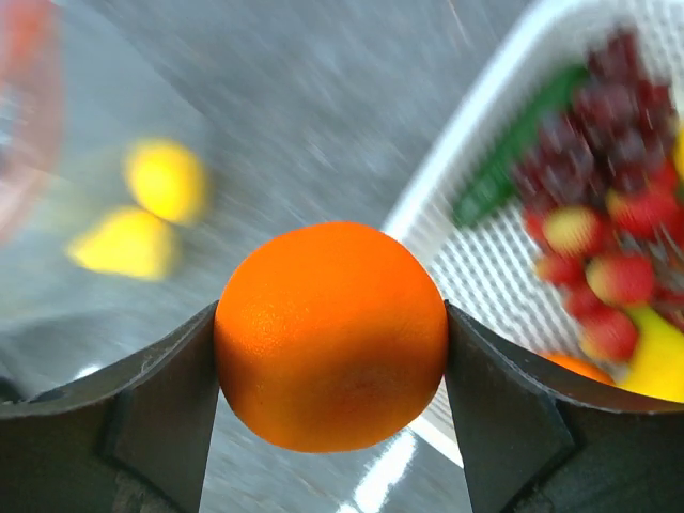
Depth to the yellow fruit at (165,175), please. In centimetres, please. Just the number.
39.3
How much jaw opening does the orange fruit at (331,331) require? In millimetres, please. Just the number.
70
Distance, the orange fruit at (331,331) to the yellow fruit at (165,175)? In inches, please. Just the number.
13.3
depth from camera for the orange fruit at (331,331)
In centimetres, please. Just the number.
11.2
